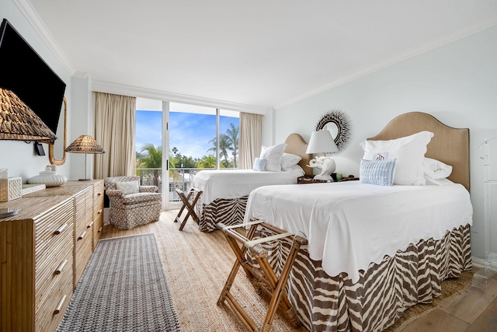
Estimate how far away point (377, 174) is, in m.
2.234
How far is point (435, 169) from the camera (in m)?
2.307
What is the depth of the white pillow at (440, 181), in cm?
218.4
